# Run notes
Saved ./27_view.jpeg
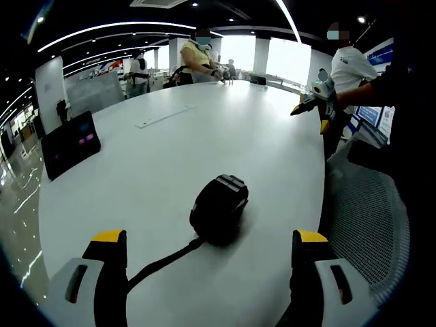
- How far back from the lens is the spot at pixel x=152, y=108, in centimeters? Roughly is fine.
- 65cm
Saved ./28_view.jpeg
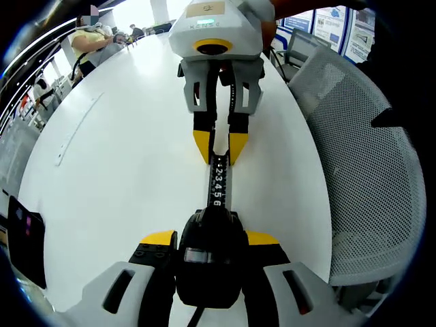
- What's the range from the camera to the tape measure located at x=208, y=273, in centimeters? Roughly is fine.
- 7cm
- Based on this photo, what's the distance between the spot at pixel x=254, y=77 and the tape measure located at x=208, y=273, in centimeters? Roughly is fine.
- 17cm
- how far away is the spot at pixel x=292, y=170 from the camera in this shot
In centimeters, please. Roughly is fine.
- 19cm
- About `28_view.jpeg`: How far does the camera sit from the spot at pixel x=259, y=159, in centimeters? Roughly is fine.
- 20cm
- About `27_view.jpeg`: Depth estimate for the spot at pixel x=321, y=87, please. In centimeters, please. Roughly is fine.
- 31cm
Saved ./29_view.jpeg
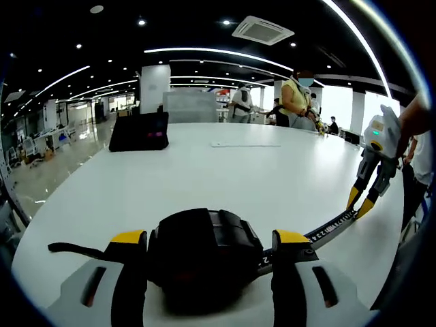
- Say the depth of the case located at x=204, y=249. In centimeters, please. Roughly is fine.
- 7cm
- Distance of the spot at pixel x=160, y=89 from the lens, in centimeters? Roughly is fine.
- 445cm
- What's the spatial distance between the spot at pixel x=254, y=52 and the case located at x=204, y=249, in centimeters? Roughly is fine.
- 497cm
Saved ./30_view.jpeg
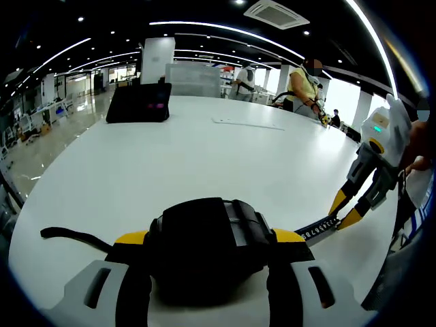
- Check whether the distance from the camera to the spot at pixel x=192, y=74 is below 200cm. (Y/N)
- Y
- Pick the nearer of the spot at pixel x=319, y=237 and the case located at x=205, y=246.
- the case located at x=205, y=246
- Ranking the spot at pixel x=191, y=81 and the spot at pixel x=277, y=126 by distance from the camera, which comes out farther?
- the spot at pixel x=191, y=81
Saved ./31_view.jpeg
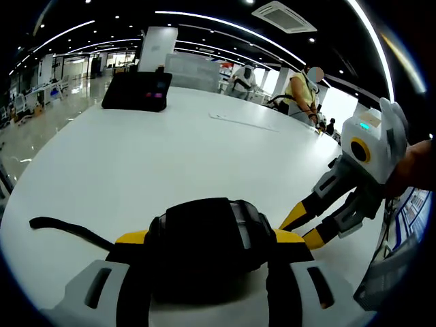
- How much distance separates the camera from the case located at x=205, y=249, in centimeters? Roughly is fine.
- 6cm
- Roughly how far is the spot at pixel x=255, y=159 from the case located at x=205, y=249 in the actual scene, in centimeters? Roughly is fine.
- 28cm
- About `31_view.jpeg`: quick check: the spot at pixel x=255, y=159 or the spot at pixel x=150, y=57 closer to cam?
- the spot at pixel x=255, y=159
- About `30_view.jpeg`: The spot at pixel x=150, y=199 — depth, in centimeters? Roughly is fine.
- 18cm
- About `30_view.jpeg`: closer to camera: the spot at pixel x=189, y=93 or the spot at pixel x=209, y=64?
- the spot at pixel x=189, y=93
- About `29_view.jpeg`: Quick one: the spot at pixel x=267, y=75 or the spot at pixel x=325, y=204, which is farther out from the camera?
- the spot at pixel x=267, y=75
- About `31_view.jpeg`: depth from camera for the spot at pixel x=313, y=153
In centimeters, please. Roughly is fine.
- 52cm
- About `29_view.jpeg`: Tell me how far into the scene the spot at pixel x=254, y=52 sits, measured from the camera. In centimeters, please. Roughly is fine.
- 330cm
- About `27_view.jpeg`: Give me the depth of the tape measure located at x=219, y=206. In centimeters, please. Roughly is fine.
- 15cm
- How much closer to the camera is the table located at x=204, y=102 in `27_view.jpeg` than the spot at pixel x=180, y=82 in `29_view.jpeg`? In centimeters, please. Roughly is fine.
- 480cm
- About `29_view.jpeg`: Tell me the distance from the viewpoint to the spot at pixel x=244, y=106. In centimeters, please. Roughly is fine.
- 263cm
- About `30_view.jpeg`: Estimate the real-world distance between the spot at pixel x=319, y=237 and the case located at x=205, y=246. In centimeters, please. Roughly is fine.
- 17cm
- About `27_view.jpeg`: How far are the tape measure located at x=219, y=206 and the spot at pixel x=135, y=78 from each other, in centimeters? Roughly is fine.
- 291cm
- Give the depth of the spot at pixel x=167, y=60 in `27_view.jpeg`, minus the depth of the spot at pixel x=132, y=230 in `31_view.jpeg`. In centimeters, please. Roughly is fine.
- 493cm
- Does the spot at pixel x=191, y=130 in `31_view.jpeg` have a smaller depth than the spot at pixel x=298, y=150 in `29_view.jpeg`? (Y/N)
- Y
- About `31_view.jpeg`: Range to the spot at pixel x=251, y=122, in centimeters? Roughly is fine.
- 56cm
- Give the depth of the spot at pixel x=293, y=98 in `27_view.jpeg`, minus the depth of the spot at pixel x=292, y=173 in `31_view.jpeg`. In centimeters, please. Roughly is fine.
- 88cm
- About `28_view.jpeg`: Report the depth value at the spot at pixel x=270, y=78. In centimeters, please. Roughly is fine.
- 31cm
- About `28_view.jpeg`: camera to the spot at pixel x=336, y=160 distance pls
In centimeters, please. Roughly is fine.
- 19cm
